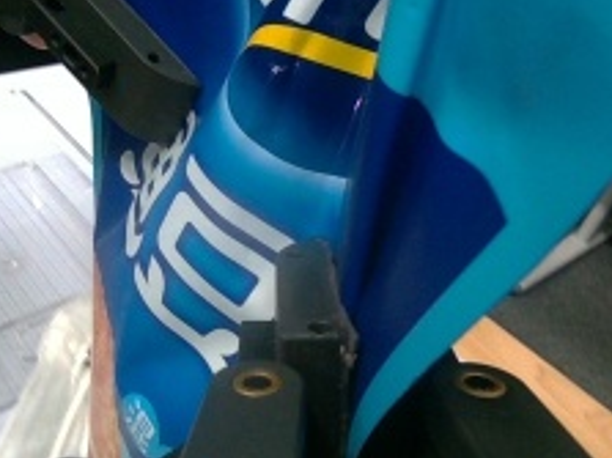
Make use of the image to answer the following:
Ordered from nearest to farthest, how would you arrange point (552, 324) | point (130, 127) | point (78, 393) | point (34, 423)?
point (130, 127) → point (34, 423) → point (78, 393) → point (552, 324)

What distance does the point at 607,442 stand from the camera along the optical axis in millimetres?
467

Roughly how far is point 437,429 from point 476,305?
0.018 metres

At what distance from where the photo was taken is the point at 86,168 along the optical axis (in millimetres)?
585

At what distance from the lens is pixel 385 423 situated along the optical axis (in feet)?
0.257

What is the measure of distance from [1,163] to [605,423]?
58.5cm

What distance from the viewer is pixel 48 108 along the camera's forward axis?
65.7cm

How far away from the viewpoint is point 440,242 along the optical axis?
0.210 feet

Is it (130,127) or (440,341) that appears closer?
(440,341)

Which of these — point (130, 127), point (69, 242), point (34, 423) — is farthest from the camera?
point (69, 242)

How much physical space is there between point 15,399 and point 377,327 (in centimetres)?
37.6

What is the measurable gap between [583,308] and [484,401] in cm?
162.4

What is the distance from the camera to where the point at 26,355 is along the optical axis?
0.405m

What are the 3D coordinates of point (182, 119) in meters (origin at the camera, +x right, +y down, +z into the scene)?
(-0.030, -0.026, 0.144)

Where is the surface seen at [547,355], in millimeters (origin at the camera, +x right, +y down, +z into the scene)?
(553, 292, 1386)

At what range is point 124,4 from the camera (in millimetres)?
136

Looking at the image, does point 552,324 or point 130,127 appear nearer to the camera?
point 130,127

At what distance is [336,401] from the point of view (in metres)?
0.076

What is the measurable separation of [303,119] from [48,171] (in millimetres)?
510

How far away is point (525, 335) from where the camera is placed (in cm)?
142.1

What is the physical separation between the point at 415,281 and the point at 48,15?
0.365 feet

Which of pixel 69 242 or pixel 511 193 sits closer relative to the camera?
pixel 511 193

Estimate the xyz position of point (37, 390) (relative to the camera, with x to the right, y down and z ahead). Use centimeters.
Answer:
(-12.5, 7.5, 26.6)
